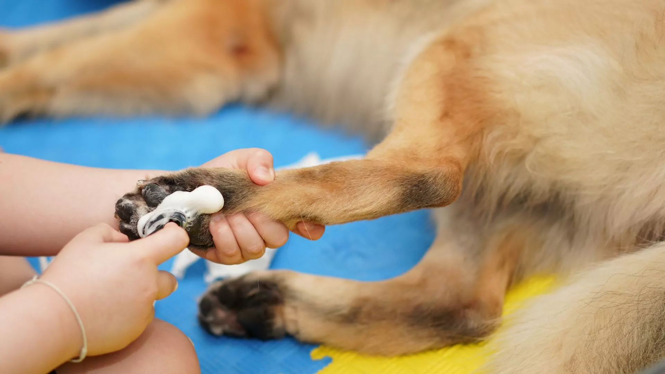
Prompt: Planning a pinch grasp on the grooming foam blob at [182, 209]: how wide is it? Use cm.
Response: It measures about 2.5 cm.

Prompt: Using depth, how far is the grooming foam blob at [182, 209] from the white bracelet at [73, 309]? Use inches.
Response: approx 3.8 in

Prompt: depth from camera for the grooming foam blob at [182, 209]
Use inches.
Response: Roughly 21.2 in from the viewpoint.

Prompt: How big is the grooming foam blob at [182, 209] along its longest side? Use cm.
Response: Around 6.1 cm long.

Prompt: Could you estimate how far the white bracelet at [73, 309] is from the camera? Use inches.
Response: I'd say 19.4 in.

